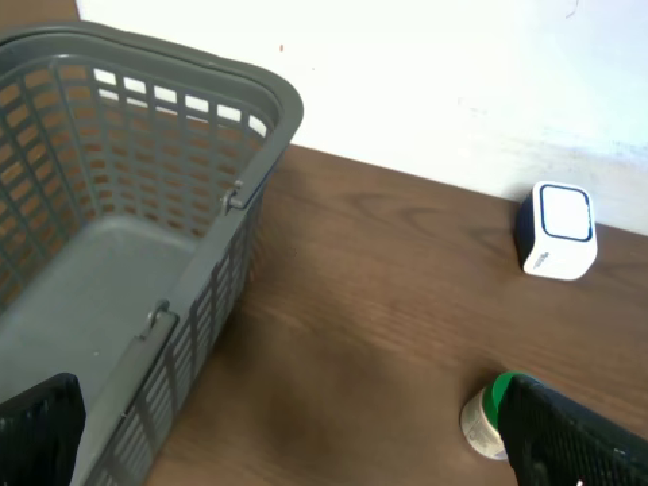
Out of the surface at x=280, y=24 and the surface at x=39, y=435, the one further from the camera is the surface at x=280, y=24.
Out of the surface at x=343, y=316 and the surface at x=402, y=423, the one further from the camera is the surface at x=343, y=316.
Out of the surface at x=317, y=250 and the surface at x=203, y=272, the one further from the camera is the surface at x=317, y=250.
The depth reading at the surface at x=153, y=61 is 0.41 meters.
